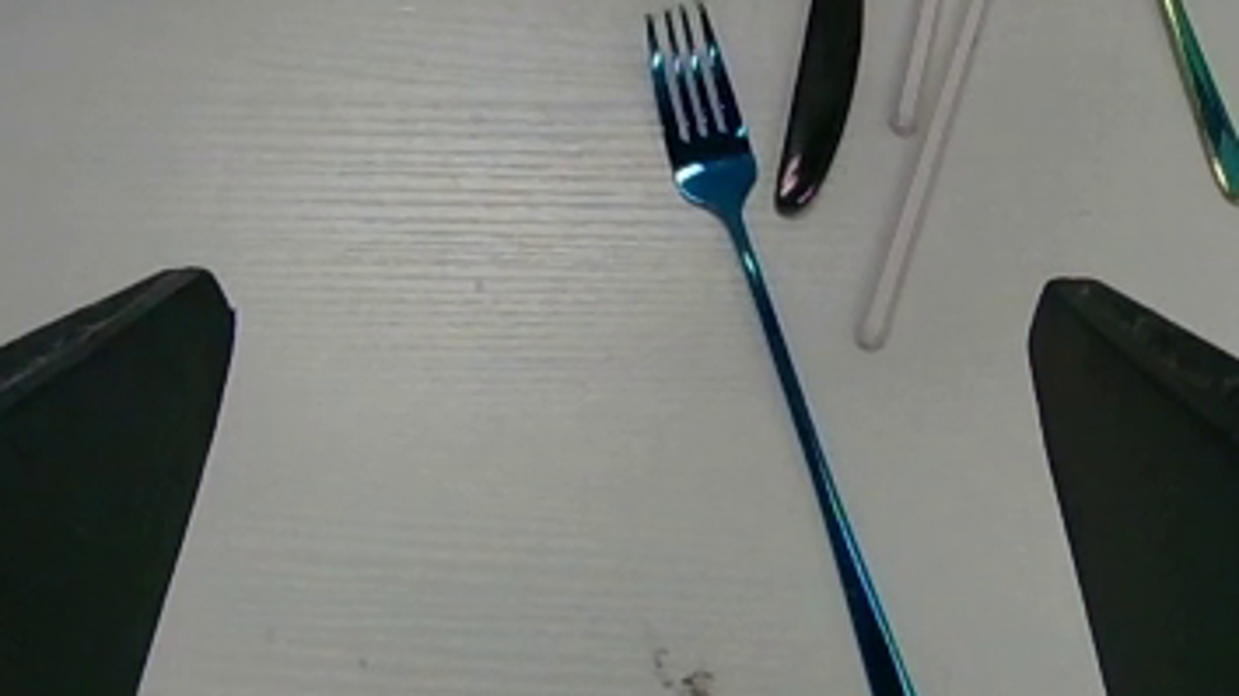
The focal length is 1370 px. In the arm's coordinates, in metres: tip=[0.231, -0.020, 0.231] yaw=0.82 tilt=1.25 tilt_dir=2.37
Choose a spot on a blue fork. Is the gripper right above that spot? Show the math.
Blue fork: pixel (782, 375)
Spot straight below the gripper: (611, 517)
Gap right in the image ≈ 0.046 m
Gap up in the image ≈ 0.037 m
Image right, in the arm's axes = (cos(yaw), sin(yaw)) = (cos(0.82), sin(0.82)) = (0.682, 0.731)
Image up, in the arm's axes = (-sin(yaw), cos(yaw)) = (-0.731, 0.682)
Move = gap right × image right + gap up × image up = 0.046 × (0.682, 0.731) + 0.037 × (-0.731, 0.682) = (0.004, 0.059) m
Goal = tip + move = (0.231, -0.020) + (0.004, 0.059) = (0.235, 0.039) m
Distance to move = √(0.004² + 0.059²) = 0.059 m
Lined up (within 0.02 m)? 0.059 ≥ 0.02, so no
